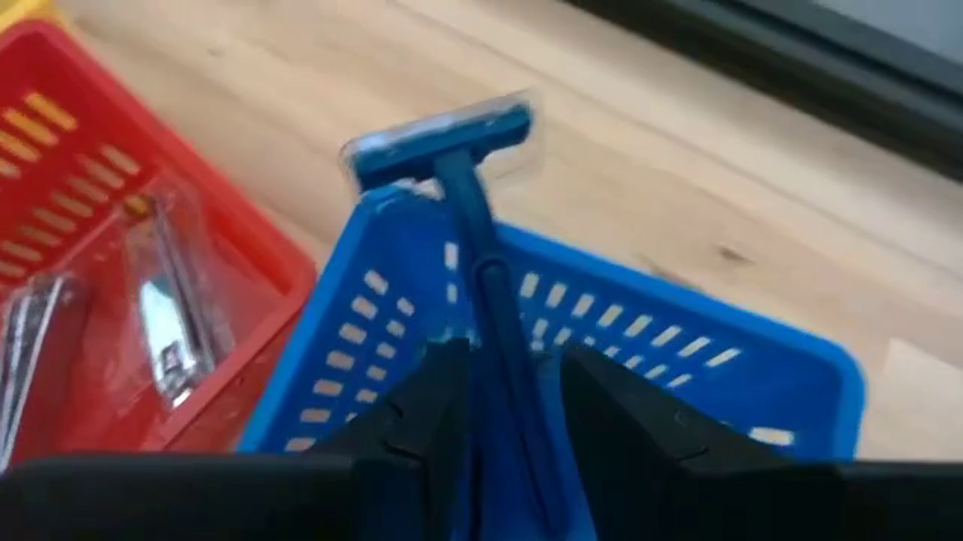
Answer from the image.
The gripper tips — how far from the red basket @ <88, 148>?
~0.152 m

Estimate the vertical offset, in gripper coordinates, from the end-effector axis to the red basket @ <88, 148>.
up 0.039 m

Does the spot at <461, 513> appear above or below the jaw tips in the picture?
below

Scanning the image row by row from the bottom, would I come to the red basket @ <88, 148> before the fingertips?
no

